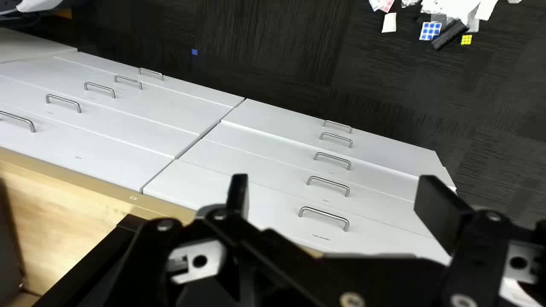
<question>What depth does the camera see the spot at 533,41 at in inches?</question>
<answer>43.8 inches or so.</answer>
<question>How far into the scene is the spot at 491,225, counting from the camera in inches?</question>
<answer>It's roughly 4.4 inches from the lens.</answer>
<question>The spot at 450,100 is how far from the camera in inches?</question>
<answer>49.7 inches.</answer>
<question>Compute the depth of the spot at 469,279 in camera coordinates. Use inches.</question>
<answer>Looks like 3.0 inches.</answer>
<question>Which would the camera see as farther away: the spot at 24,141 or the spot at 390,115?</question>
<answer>The spot at 390,115.</answer>
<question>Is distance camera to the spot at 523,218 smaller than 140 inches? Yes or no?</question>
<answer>yes</answer>
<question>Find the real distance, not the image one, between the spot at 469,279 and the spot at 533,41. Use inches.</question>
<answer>They're about 55.9 inches apart.</answer>
